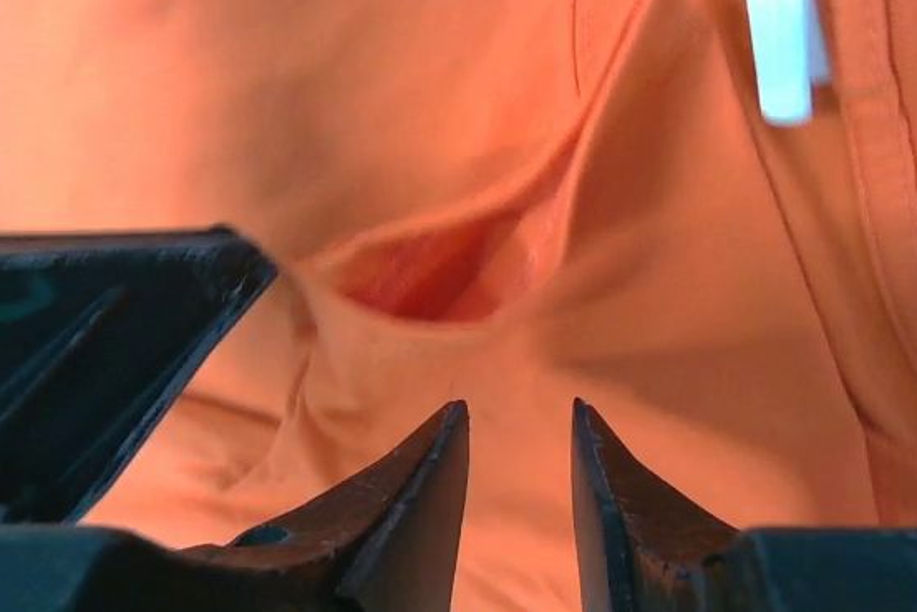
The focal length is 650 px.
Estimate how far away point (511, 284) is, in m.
0.164
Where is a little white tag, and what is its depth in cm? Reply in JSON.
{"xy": [790, 55], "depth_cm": 11.0}
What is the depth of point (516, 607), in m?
0.210
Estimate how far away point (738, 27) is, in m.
0.122
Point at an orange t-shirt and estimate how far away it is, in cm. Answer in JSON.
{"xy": [503, 160], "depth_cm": 15.4}
